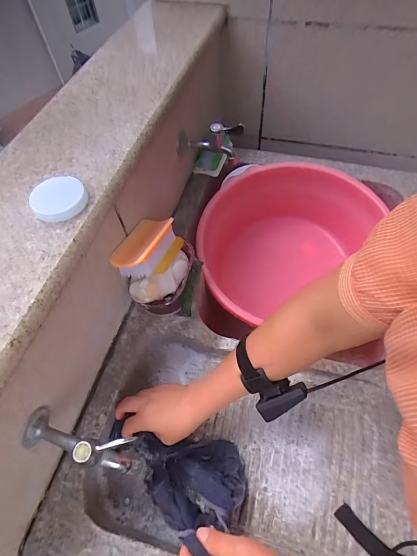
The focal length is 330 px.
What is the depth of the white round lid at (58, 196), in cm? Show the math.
Opposite edges: (28, 199), (88, 199)
Physical span ≈ 8.0 cm
Apparent span = 88 − 28 = 60 px
Distance = focal length × physical span ÷ apparent span = 330 × 8.0 ÷ 60 = 44.0 cm
